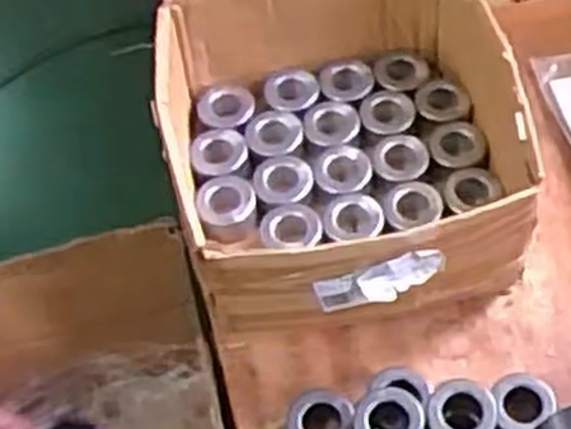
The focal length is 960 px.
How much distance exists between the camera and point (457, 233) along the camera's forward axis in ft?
2.68

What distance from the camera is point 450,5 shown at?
98.8 centimetres

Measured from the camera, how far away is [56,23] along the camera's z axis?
2102mm

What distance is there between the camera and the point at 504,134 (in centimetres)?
99.1

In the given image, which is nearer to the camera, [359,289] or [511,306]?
[359,289]

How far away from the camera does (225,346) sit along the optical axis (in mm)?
938

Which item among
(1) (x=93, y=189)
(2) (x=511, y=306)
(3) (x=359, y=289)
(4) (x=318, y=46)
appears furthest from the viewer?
(1) (x=93, y=189)

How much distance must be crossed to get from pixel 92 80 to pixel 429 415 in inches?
53.04

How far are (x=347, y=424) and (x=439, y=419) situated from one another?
0.09m

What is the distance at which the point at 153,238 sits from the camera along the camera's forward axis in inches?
40.70

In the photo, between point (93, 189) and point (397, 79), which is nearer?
point (397, 79)

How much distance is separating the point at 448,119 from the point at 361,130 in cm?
9.5

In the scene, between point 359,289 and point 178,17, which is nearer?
point 359,289

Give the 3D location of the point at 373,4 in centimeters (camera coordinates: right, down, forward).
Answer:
(9.4, -22.4, 101.5)

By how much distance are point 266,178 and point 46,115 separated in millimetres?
1102

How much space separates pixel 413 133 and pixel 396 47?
0.337ft

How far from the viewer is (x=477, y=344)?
0.92 m

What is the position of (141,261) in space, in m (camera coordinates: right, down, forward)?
(-0.152, 0.050, 1.061)

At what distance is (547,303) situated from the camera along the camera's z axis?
37.03 inches

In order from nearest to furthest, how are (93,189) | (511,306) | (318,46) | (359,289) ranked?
1. (359,289)
2. (511,306)
3. (318,46)
4. (93,189)

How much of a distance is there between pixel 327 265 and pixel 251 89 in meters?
0.33

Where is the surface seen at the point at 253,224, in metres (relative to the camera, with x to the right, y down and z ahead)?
(-0.031, 0.010, 0.976)

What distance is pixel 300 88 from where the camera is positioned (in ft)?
3.52
